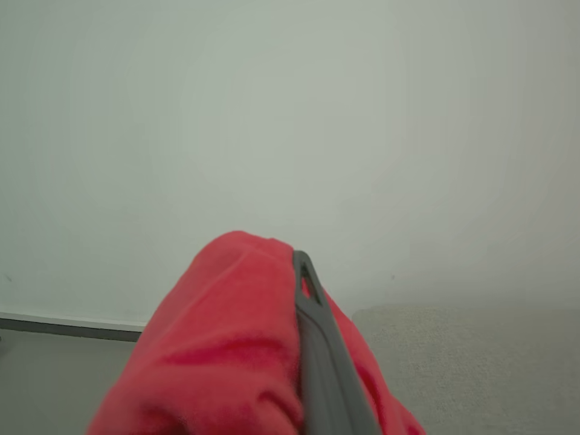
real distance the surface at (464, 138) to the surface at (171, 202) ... 62.2 cm.
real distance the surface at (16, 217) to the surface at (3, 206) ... 3.9 cm.
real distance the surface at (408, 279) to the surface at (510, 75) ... 44.3 cm.
